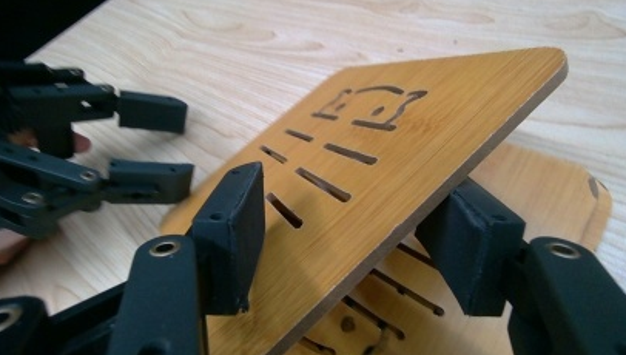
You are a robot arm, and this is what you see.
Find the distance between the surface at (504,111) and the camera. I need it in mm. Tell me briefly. The estimated depth of the surface at (504,111) from the camera is 84 millimetres.
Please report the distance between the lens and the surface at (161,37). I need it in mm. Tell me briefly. The surface at (161,37) appears at a camera distance of 323 millimetres.
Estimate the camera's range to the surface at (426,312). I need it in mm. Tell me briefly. From the viewpoint of this photo, the surface at (426,312) is 124 millimetres away.
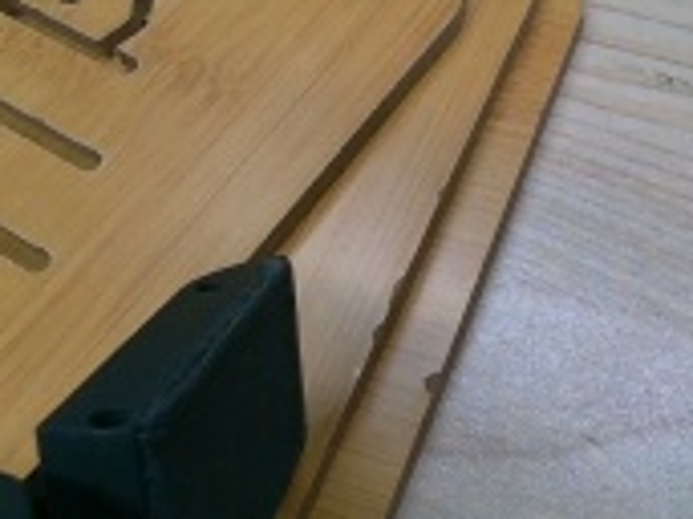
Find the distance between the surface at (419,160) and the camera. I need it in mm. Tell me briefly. The estimated depth of the surface at (419,160) from the camera is 126 millimetres.
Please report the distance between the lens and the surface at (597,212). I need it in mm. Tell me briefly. The surface at (597,212) appears at a camera distance of 121 millimetres.
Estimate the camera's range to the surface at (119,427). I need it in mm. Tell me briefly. From the viewpoint of this photo, the surface at (119,427) is 67 millimetres away.
